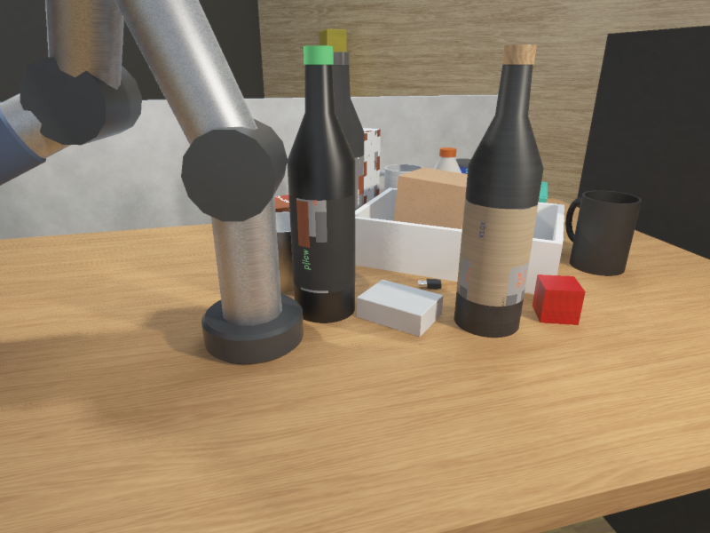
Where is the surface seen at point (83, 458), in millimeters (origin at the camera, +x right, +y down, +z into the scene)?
(-212, 150, 372)

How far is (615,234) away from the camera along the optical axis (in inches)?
26.38

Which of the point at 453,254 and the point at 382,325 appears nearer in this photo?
the point at 382,325

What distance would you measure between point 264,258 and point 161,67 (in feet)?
0.620

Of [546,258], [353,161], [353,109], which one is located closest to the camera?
[353,161]

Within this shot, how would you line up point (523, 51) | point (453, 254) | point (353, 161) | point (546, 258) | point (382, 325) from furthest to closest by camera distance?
point (453, 254) > point (546, 258) > point (382, 325) > point (353, 161) > point (523, 51)

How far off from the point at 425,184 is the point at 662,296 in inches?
13.84

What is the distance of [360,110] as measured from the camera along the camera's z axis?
1.181 metres

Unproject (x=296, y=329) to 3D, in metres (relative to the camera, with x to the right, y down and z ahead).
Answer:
(-0.062, 0.067, 0.507)

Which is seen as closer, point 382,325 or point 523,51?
point 523,51

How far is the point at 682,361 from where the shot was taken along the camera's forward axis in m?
0.494

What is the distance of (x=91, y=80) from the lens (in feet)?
1.508

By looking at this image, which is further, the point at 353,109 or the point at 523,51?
the point at 353,109

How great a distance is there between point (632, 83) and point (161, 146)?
101.4 cm

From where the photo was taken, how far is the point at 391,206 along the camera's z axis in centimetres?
88.0

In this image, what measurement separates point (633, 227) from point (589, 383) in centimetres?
32.0

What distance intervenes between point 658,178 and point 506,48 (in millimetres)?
637

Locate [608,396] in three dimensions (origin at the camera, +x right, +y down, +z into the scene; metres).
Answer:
(0.236, 0.121, 0.442)

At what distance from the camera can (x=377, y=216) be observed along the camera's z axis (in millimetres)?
814

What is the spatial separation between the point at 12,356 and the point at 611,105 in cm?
112.2

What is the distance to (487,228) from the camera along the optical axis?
1.618 ft

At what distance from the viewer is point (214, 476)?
356 mm

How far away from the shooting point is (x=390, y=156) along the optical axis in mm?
1245
